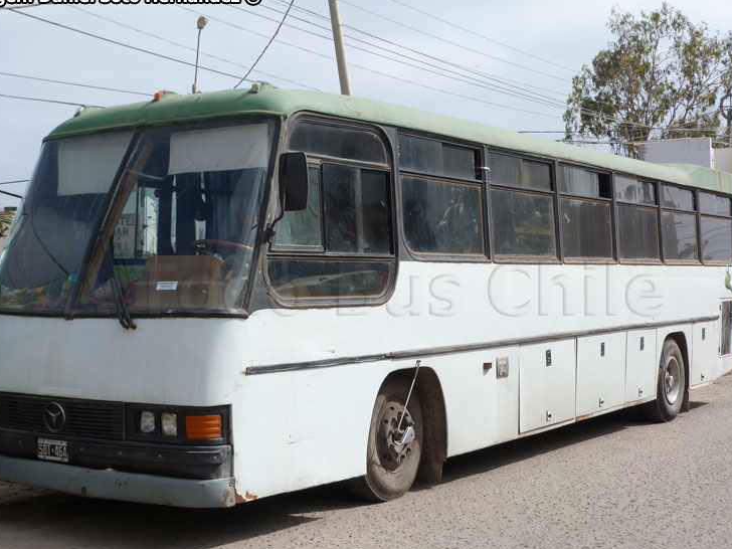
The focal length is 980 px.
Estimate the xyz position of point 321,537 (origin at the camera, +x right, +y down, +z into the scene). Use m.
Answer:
(-0.29, 1.68, 6.22)

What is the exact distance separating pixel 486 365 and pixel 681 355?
199 inches

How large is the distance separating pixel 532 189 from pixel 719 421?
4314 millimetres

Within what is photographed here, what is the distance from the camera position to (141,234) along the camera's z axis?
629 cm

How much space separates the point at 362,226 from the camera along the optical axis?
7.00 metres

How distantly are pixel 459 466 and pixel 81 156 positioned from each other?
4471 mm

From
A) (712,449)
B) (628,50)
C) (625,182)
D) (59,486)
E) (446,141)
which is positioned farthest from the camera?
(628,50)

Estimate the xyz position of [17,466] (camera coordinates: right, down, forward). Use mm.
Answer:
(-2237, 1229, 6241)

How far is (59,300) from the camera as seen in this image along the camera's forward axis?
6.36 m

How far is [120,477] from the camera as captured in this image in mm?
5859

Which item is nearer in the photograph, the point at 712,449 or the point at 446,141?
the point at 446,141

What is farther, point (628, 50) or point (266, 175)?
point (628, 50)

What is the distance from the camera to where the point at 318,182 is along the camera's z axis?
6624 millimetres

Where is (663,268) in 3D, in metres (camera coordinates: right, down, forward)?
(3.58, -0.07, 11.83)

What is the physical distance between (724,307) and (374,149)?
321 inches

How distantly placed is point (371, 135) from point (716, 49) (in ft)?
135

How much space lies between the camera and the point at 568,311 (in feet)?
31.7

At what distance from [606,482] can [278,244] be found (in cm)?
364

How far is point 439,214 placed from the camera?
7.87 meters

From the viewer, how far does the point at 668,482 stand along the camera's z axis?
797cm

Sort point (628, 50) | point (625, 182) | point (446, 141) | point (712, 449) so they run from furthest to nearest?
1. point (628, 50)
2. point (625, 182)
3. point (712, 449)
4. point (446, 141)

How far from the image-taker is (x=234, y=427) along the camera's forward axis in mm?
5761
